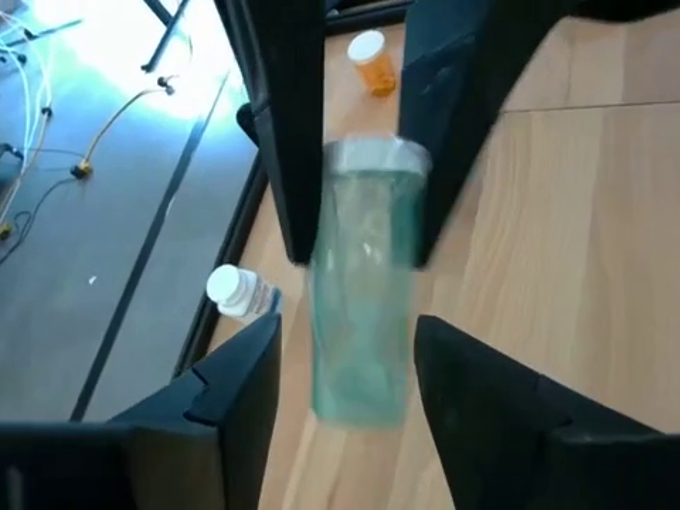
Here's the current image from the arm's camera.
**If I'm facing the camera, should I look to my left or right of the white bottle at [241, 295] to find the teal bottle at [364, 296]?
[A] right [B] left**
B

**Would a block dropped immediately to the image-right of the teal bottle at [364, 296] crowd the space between the teal bottle at [364, 296] and the white bottle at [241, 295]?
[A] yes [B] no**
B

